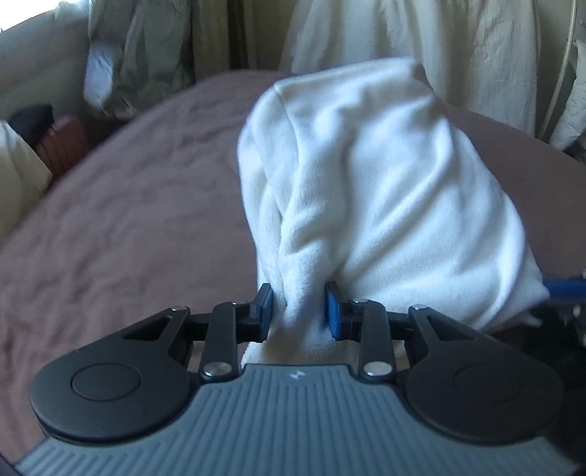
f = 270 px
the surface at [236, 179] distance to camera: 28.4 cm.
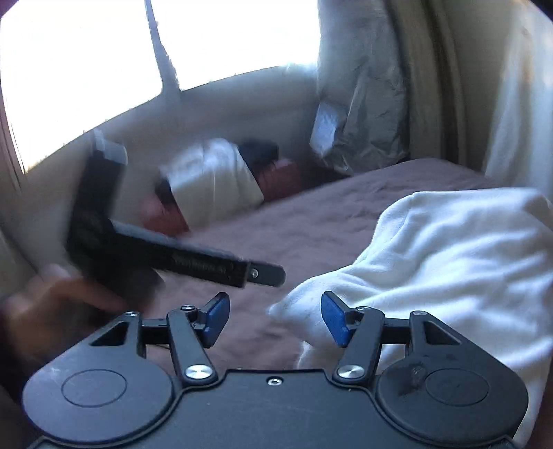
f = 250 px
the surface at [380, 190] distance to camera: 49.8 cm.
